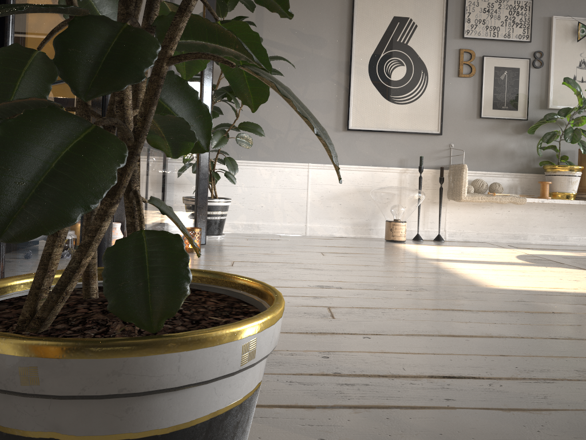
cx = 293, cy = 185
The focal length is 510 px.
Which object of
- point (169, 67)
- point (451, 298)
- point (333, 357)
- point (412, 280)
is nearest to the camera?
point (333, 357)

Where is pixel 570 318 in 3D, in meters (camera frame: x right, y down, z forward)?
(0.96, 0.46, 1.76)

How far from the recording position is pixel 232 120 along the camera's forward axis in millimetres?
4181

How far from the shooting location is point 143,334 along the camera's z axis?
1.66ft

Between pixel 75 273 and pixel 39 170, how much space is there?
0.53 ft

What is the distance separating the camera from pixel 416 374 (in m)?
1.16

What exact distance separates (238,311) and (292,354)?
70 cm

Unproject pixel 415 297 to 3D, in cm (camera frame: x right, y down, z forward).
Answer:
(48, 44, 200)

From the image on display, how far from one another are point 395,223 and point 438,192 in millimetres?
610

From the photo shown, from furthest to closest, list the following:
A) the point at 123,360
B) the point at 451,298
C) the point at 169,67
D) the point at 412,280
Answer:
1. the point at 169,67
2. the point at 412,280
3. the point at 451,298
4. the point at 123,360

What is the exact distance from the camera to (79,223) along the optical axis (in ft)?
3.76

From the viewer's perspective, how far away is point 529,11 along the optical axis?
4.31 metres

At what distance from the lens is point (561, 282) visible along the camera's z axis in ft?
8.07

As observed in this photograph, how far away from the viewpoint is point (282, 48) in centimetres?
420

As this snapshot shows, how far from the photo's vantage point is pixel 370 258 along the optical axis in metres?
3.03

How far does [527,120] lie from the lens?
4.34 metres

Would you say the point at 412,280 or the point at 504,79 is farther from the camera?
the point at 504,79

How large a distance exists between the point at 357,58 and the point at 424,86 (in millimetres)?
613

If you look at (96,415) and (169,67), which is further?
(169,67)

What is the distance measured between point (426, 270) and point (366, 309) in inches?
39.3

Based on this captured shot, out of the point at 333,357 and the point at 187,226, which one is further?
the point at 187,226

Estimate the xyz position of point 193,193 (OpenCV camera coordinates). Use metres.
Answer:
(-0.62, 0.05, 3.15)

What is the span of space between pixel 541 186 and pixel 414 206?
1.11 m
